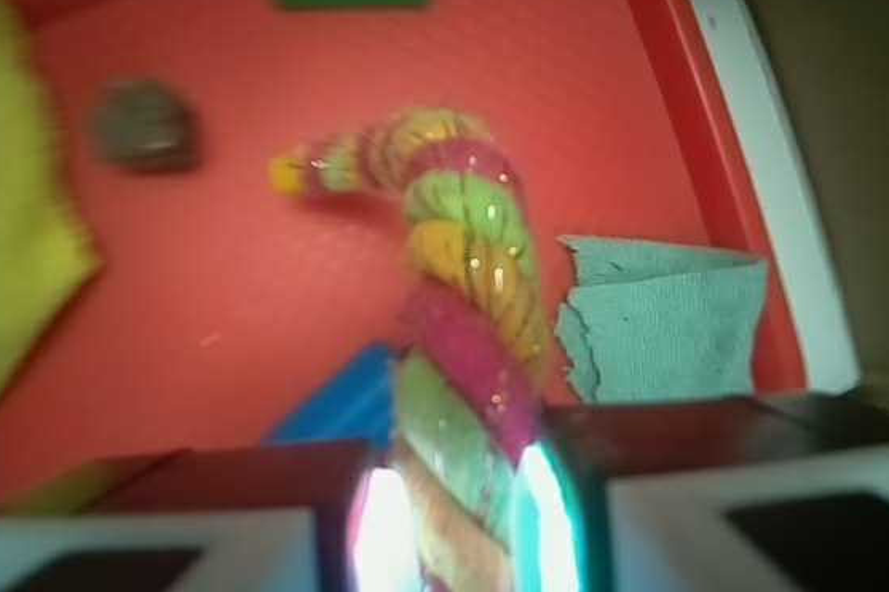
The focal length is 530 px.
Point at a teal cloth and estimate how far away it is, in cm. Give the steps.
Pixel: (658, 318)
Endpoints: (559, 317), (755, 328)
Apparent size = √((755 − 559)² + (328 − 317)²) = 196 px
Physical size ≈ 8.1 cm
Depth = focal length × physical size ÷ apparent size = 530 × 8.1 ÷ 196 = 21.9 cm
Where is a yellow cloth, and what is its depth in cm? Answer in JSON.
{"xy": [37, 257], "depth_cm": 17.7}
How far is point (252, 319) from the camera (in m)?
0.206
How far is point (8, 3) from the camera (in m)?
0.182
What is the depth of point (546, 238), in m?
0.219
